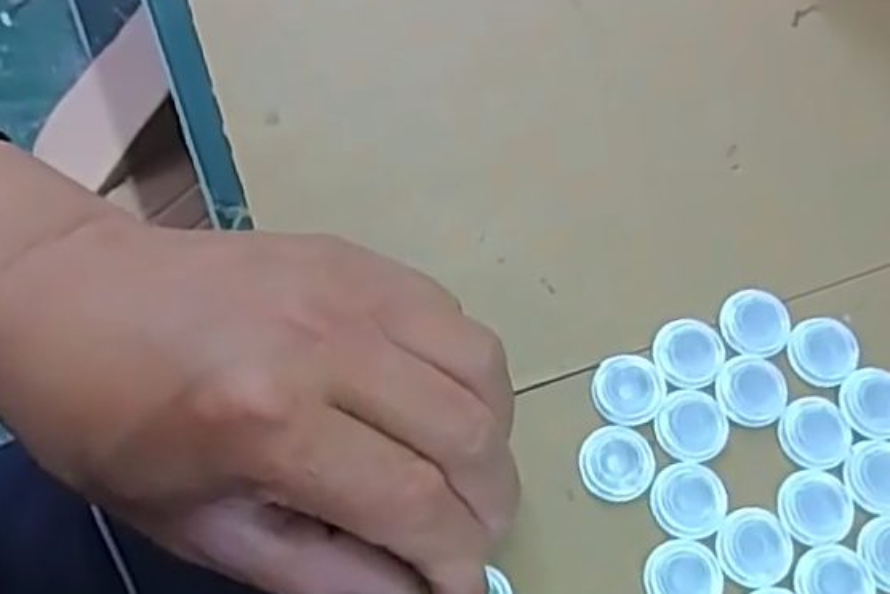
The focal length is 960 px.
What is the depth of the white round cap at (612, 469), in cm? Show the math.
Endpoints: (617, 425), (617, 504)
Actual span ≈ 2.4 cm
Span in the image = 504 - 425 = 79 px
Depth = focal length × actual span / span in the image = 960 × 2.4 / 79 = 29.2 cm
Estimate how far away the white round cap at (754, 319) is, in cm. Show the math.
Endpoints: (717, 323), (791, 323)
Actual span ≈ 2.4 cm
Span in the image = 791 - 717 = 74 px
Depth = focal length × actual span / span in the image = 960 × 2.4 / 74 = 31.1 cm
